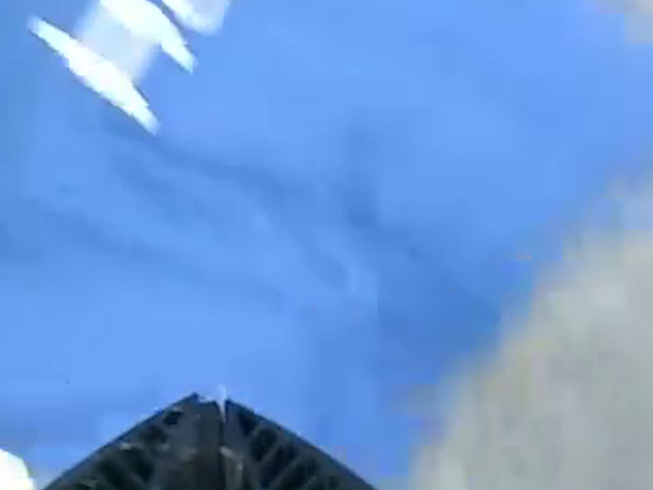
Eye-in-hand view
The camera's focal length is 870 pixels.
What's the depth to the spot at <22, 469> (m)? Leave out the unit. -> 0.215
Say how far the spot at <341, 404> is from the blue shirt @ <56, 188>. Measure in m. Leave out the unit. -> 0.087
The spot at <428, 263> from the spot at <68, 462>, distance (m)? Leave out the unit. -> 0.103
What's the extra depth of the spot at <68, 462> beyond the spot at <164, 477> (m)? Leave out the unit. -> 0.106
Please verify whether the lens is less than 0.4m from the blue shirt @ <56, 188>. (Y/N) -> Y
